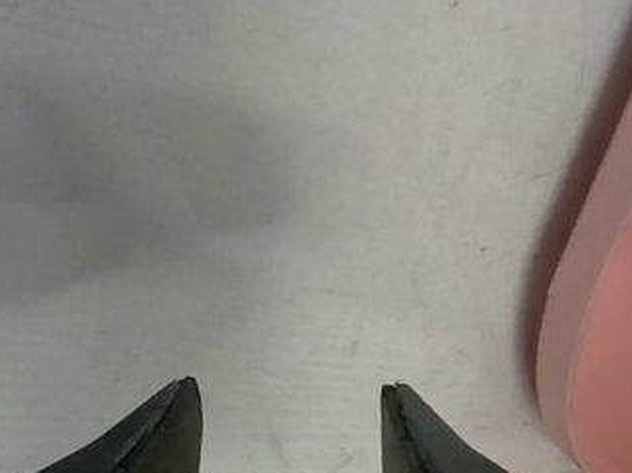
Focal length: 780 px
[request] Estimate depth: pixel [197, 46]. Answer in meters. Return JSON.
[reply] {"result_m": 0.166}
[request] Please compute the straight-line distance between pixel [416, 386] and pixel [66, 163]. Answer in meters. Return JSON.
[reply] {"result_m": 0.127}
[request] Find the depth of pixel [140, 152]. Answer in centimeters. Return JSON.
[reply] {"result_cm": 16.9}
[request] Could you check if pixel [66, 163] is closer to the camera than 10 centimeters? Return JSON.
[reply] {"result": false}
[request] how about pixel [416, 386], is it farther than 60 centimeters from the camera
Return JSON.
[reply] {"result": false}
